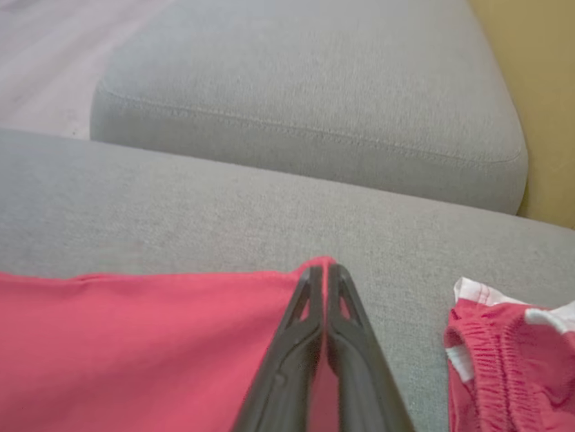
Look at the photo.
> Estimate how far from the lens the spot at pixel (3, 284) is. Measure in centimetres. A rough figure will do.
16 centimetres
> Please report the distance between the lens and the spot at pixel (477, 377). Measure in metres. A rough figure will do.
0.14 metres
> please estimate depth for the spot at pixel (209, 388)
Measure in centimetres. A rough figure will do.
13 centimetres
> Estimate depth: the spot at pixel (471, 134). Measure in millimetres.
378 millimetres
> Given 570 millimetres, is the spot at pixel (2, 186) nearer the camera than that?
yep
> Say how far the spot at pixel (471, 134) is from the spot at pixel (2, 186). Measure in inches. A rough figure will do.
17 inches
